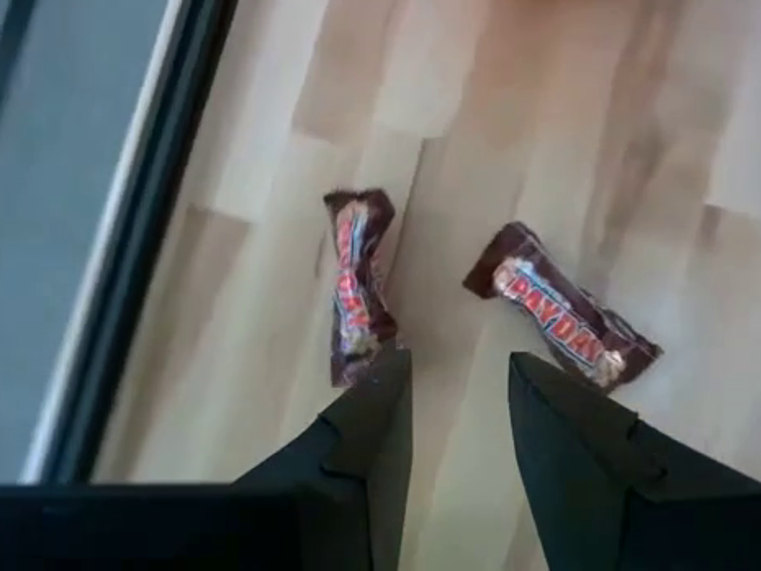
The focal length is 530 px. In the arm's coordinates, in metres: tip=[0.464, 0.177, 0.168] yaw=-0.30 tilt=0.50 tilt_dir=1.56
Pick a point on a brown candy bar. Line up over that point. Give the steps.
Brown candy bar: at (599, 349)
Going straight down, the gripper lands at: (484, 358)
Gap right in the picture ≈ 0.053 m
Gap up in the picture ≈ 0.005 m
Picture right, in the arm's axes = (cos(yaw), sin(yaw)) = (cos(-0.30), sin(-0.30)) = (0.955, -0.296)
Picture up, in the arm's axes = (-sin(yaw), cos(yaw)) = (0.296, 0.955)
Move = gap right · picture right + gap up · picture up = 0.053 · (0.955, -0.296) + 0.005 · (0.296, 0.955) = (0.052, -0.011) m
Goal = tip + move = (0.464, 0.177) + (0.052, -0.011) = (0.516, 0.166) m
Length of the move = √(0.052² + (-0.011)²) = 0.053 m
Lined up to begin with (within 0.02 m)? 0.053 ≥ 0.02, so no
